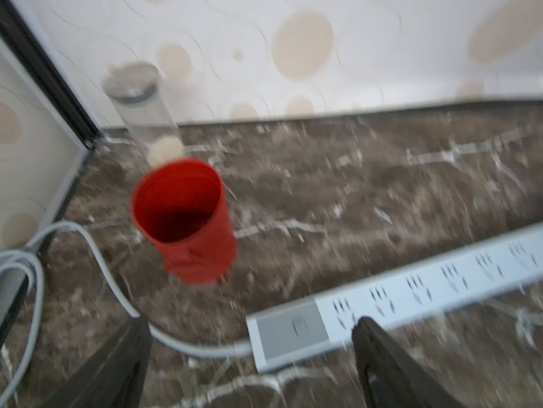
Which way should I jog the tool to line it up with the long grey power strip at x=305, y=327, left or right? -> I'd say right.
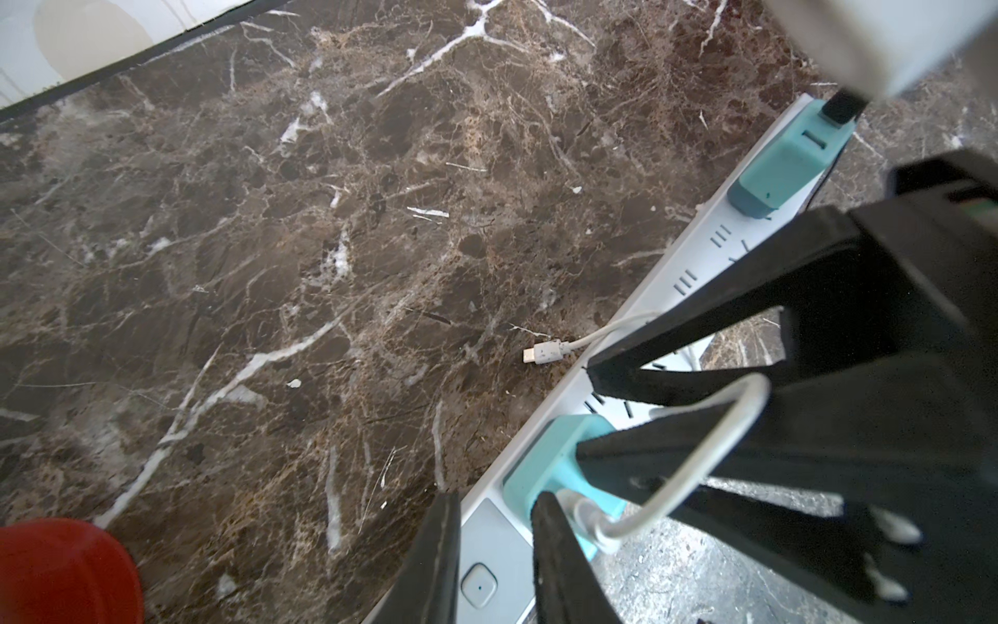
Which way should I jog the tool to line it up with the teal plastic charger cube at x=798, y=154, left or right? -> I'd say right.
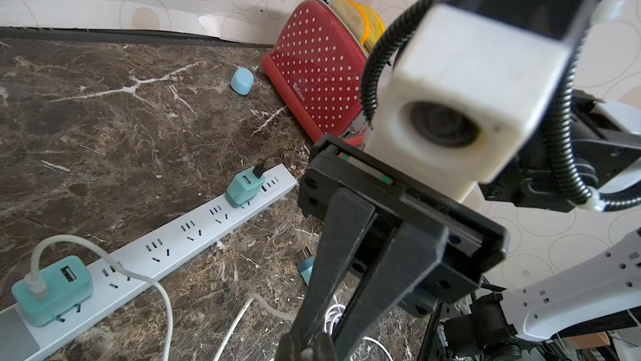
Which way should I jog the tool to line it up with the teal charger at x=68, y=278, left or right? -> I'd say left.
